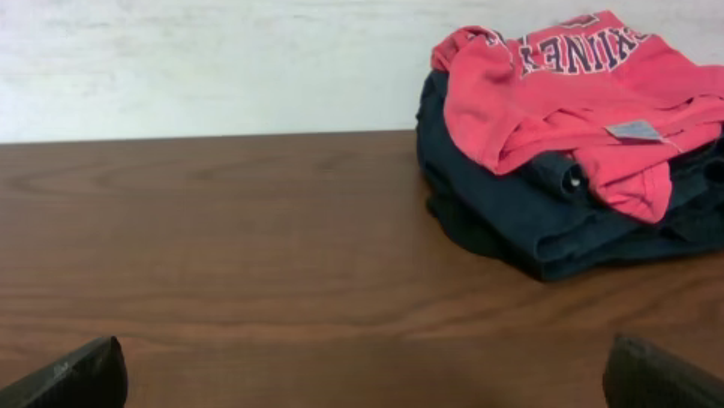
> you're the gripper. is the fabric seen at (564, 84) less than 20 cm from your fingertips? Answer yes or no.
no
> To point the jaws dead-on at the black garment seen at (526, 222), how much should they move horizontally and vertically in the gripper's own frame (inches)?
right 4.6, then down 3.5
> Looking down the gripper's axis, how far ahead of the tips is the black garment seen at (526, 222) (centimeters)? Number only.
23.7
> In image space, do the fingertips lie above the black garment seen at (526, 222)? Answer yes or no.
no
